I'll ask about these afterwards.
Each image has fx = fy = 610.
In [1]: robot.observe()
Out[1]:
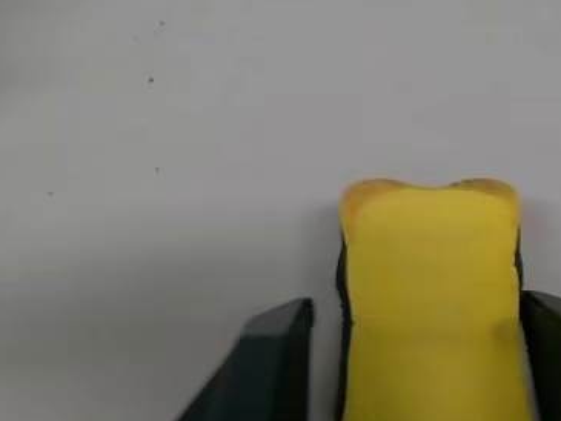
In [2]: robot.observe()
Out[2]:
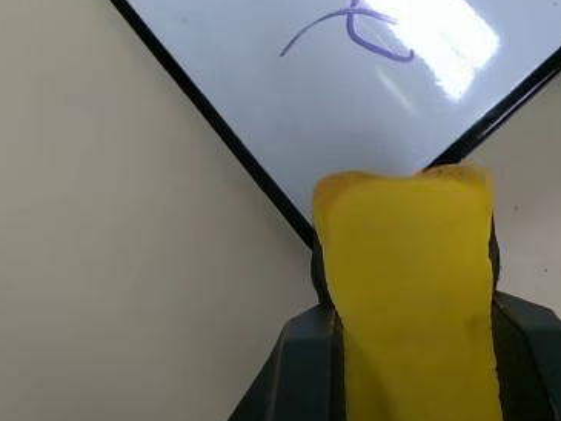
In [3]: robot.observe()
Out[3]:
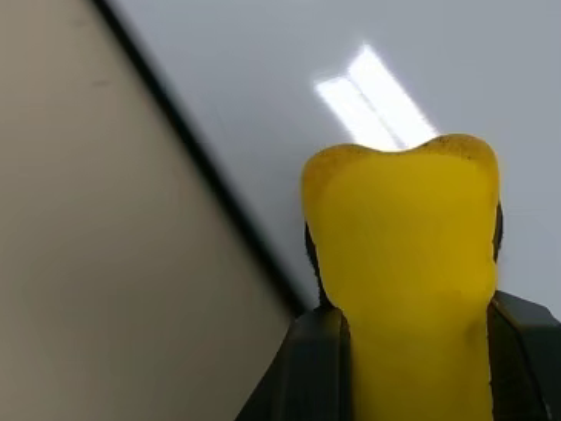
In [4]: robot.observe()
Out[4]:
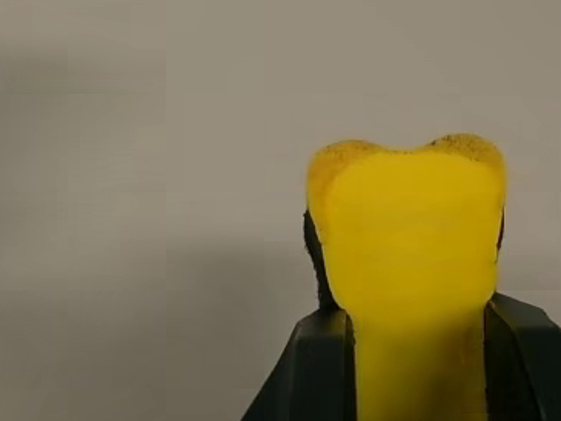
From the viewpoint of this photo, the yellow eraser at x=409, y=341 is 89mm away.
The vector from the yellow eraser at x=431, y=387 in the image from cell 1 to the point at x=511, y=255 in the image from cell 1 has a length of 32mm.
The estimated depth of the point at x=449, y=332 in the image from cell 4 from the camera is 89mm.
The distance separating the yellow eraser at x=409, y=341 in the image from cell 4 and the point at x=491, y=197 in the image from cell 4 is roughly 27mm.
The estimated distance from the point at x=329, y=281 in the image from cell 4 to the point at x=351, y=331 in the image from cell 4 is 9mm.
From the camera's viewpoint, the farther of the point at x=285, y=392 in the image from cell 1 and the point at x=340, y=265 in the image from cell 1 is the point at x=340, y=265 in the image from cell 1.
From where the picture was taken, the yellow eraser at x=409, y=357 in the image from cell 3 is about 88mm away.
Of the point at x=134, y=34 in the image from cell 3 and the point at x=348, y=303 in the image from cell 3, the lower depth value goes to the point at x=348, y=303 in the image from cell 3.
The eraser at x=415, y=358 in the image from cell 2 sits 82mm from the camera.
